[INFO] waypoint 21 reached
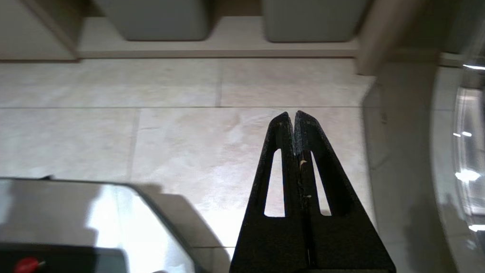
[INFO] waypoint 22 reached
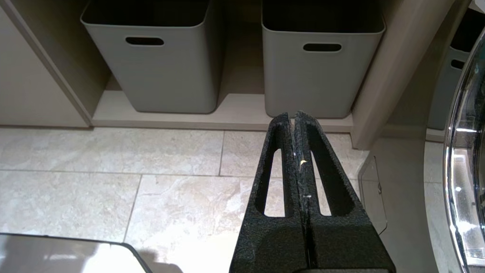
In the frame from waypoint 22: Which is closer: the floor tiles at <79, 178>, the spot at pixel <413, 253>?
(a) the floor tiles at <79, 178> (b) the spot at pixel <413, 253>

(b) the spot at pixel <413, 253>

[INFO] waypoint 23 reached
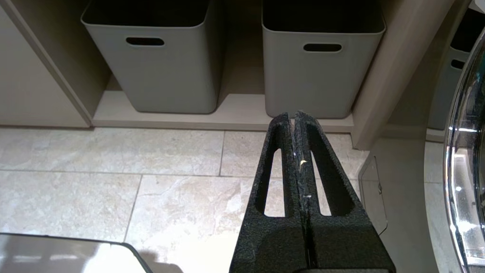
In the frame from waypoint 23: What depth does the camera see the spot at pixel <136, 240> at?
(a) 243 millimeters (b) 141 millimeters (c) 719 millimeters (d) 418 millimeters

(c) 719 millimeters

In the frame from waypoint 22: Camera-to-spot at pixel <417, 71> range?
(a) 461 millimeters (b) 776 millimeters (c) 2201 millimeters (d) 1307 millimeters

(a) 461 millimeters

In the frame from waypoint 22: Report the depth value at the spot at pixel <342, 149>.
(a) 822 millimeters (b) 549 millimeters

(a) 822 millimeters

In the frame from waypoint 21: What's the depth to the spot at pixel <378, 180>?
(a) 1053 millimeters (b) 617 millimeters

(b) 617 millimeters

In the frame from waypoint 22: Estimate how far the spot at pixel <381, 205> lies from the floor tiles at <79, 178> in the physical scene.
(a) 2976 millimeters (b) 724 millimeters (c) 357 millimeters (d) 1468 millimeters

(b) 724 millimeters

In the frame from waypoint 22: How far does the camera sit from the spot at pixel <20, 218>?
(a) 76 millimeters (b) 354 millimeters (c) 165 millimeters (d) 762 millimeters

(d) 762 millimeters

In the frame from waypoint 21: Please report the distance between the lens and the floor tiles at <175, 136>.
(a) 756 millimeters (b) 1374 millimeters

(a) 756 millimeters

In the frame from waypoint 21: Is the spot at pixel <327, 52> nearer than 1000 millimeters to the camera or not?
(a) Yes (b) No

(a) Yes

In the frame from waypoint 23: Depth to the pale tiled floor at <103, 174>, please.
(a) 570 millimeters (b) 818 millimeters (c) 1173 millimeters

(b) 818 millimeters

